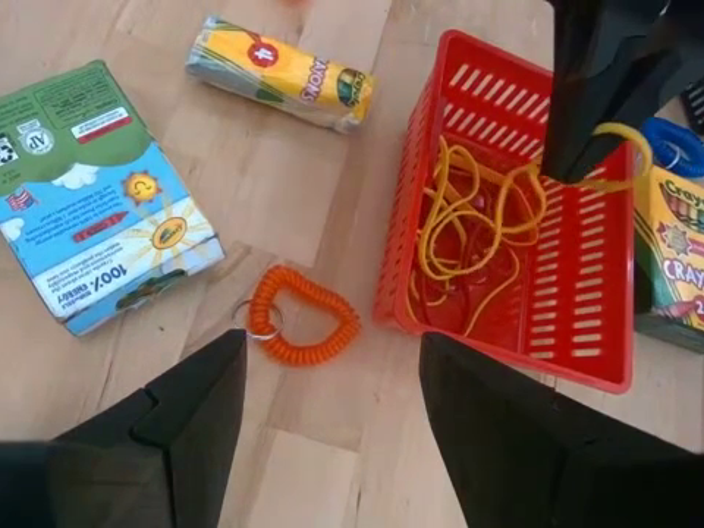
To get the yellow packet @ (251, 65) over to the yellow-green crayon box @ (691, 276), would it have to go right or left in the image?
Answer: Right
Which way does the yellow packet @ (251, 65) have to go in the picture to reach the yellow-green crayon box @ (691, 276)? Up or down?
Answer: Down
